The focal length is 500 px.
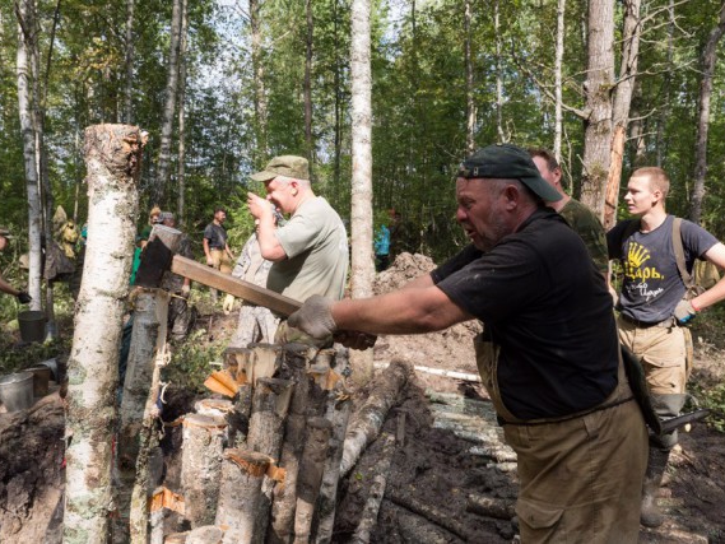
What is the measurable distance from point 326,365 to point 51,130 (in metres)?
21.3

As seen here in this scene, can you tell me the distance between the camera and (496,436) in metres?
5.19

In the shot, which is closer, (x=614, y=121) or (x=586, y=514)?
(x=586, y=514)

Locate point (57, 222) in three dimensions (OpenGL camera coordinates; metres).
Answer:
(-8.28, 1.35, -13.33)

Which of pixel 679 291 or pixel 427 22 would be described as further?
pixel 427 22

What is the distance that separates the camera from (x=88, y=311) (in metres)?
1.99

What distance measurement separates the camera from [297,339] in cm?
329

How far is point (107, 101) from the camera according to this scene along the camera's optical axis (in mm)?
13020

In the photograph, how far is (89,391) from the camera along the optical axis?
2030 millimetres

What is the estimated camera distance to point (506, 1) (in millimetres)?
12273

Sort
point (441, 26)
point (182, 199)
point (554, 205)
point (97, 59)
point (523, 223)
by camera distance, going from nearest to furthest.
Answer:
point (523, 223)
point (554, 205)
point (97, 59)
point (182, 199)
point (441, 26)

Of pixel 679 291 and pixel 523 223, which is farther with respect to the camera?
pixel 679 291

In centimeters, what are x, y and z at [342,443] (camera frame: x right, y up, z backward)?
(-13, -111, -318)

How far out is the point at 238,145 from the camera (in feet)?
70.1

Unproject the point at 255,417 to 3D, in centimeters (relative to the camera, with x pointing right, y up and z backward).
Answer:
(-54, -73, -248)

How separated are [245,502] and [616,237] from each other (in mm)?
3214

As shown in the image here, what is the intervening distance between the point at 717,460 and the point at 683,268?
9.66ft

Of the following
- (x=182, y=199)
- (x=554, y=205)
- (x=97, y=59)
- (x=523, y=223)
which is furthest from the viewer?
(x=182, y=199)

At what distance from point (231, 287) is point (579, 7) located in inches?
709

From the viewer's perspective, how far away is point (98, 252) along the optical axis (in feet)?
6.52

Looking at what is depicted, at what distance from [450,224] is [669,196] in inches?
303

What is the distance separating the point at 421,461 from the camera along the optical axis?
178 inches

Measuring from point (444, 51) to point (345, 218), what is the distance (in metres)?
8.24
